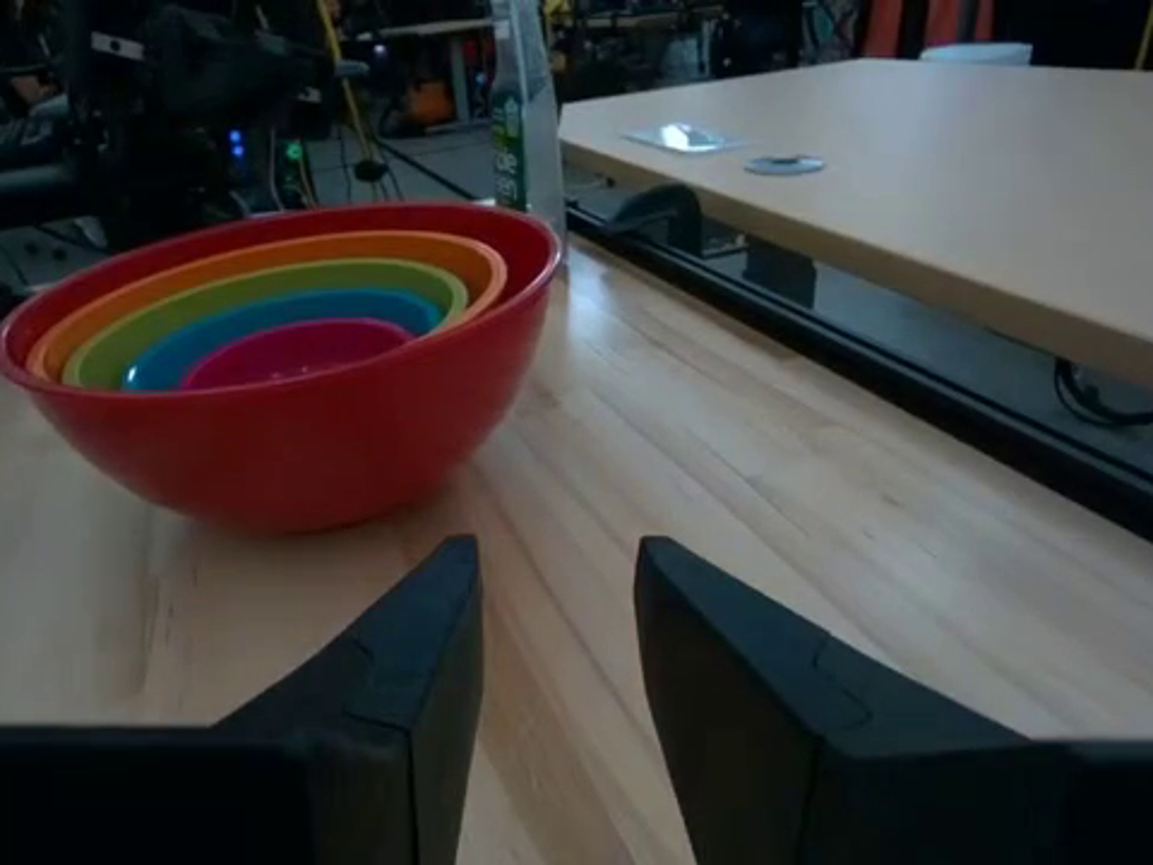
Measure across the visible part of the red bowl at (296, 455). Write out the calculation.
Physical size ≈ 19.5 cm
Edge pixels: (38, 409), (535, 338)
Size in the image = sqrt((535 - 38)^2 + (409 - 338)^2) = 502 px
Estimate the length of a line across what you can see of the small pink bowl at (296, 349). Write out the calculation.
Physical size ≈ 11.2 cm
Edge pixels: (188, 374), (399, 327)
Size in the image = sqrt((399 - 188)^2 + (374 - 327)^2) = 216 px
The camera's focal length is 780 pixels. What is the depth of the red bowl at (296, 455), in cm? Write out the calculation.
Depth = focal length * physical size / size in the image = 780 * 19.5 / 502 = 30.3 cm
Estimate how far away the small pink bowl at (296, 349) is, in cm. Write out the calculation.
Depth = focal length * physical size / size in the image = 780 * 11.2 / 216 = 40.4 cm
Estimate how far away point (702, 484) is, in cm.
36.4
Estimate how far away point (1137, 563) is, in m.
0.290
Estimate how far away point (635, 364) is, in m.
0.487
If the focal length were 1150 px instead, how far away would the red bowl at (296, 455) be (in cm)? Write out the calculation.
Depth = focal length * physical size / size in the image = 1150 * 19.5 / 502 = 44.7 cm
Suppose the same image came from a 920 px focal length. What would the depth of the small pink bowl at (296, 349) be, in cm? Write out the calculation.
Depth = focal length * physical size / size in the image = 920 * 11.2 / 216 = 47.7 cm
